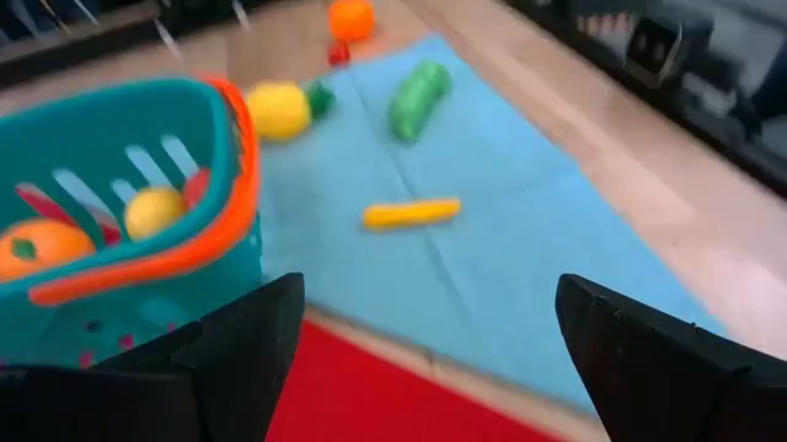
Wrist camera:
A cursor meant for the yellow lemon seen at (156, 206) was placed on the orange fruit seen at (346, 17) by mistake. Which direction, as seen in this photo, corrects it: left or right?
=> left
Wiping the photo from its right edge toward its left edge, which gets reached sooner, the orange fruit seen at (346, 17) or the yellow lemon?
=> the orange fruit
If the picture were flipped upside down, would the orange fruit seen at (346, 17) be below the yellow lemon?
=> yes
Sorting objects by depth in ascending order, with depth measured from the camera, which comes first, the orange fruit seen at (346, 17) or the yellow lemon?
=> the yellow lemon
